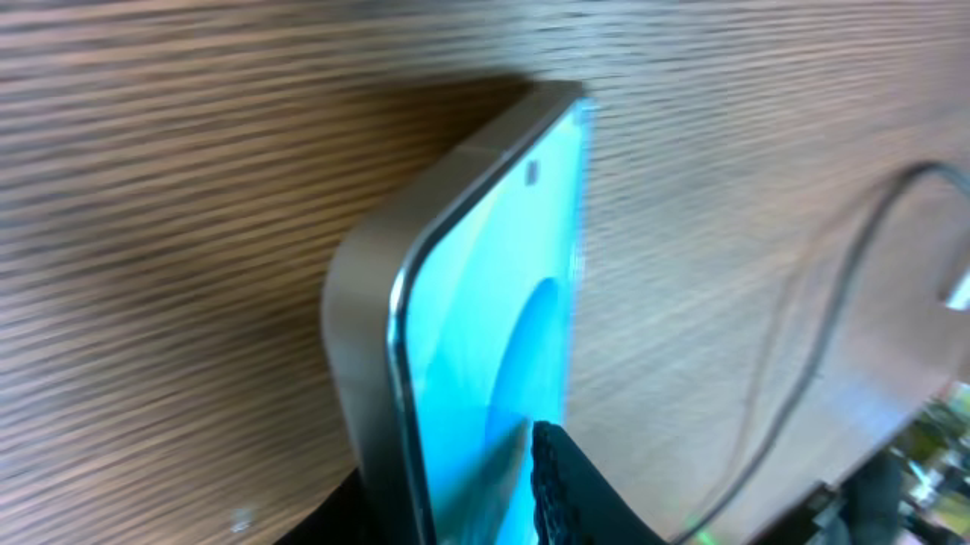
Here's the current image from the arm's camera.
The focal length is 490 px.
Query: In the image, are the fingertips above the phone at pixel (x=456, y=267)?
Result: No.
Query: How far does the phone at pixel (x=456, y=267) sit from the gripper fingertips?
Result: 0.050 metres, roughly.
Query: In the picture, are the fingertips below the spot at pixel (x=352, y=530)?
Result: No.
